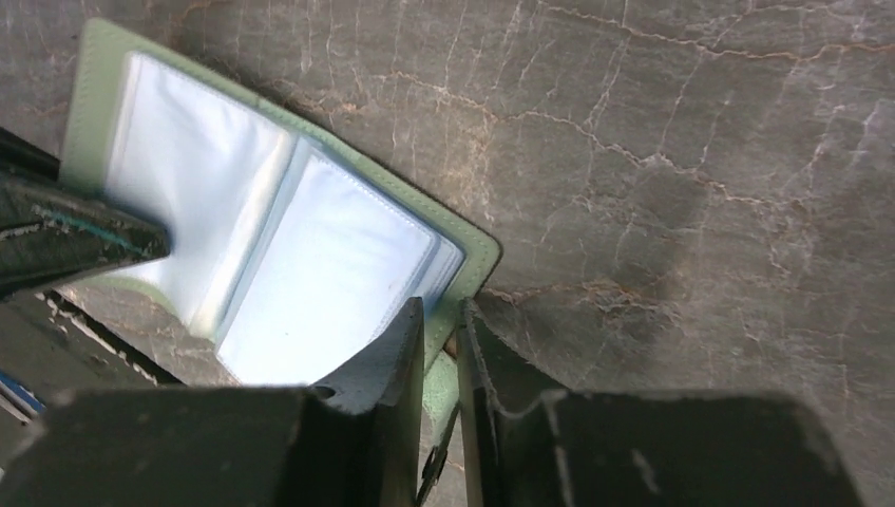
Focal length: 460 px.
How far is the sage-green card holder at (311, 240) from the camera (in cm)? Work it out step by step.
Physical size ≈ 16.0 cm
Opposite edges: (69, 118), (435, 354)
Apparent size = √((435 − 69)² + (354 − 118)²) = 435 px
Distance from the camera = focal length × physical size / apparent size = 460 × 16.0 / 435 = 16.9 cm
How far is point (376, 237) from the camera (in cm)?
15.4
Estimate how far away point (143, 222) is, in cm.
17.3
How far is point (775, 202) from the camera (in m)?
0.12
